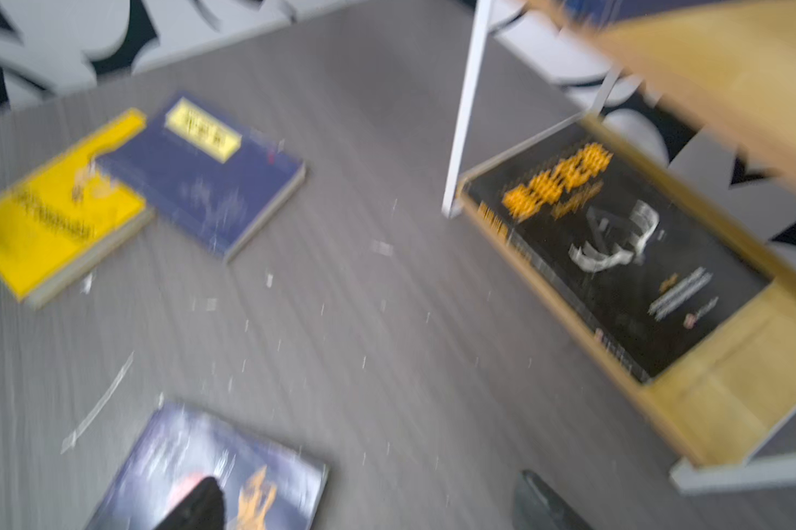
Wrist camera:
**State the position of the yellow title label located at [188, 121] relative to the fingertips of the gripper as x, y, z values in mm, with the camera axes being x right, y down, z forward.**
(-209, -223, 330)

